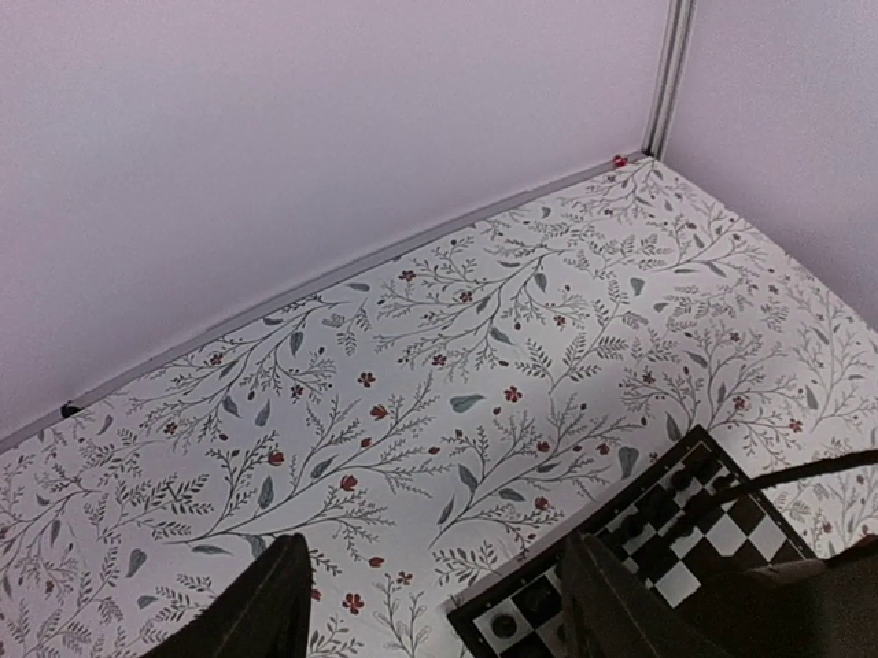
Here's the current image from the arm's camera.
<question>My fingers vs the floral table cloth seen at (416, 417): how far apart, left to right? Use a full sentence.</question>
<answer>The lateral offset of the floral table cloth from the gripper fingertips is 0.019 m left.</answer>
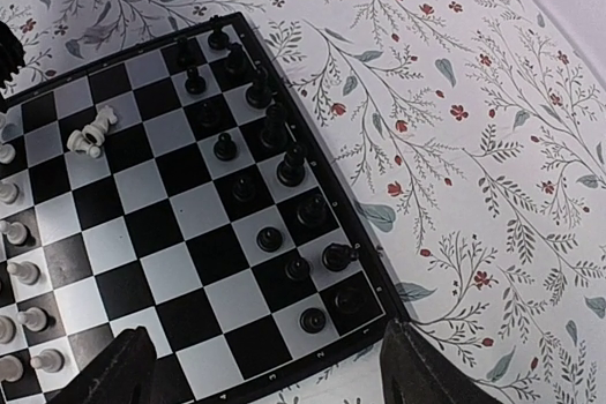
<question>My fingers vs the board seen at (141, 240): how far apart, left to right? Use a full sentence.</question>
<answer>The lateral offset of the board from the gripper fingertips is 0.077 m left.</answer>
